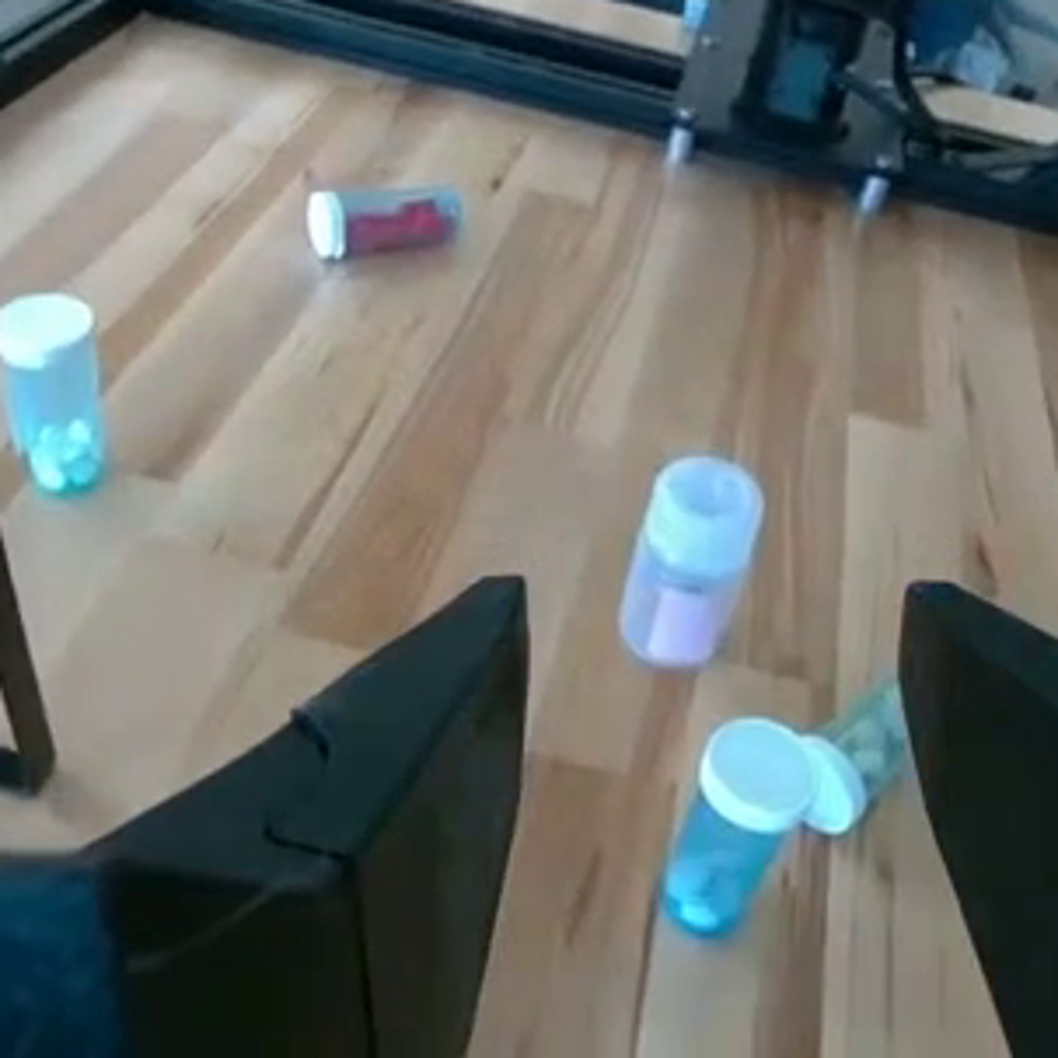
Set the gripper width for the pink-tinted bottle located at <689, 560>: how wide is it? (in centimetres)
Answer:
3.2 centimetres
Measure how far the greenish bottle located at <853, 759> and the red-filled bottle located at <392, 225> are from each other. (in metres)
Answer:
0.300 metres
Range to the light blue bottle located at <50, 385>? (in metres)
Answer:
0.333 metres
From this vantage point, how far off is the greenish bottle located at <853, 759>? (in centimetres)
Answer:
32.1 centimetres
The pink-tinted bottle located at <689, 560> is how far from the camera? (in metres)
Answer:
0.321 metres
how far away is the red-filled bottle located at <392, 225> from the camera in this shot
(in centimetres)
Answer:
49.0 centimetres
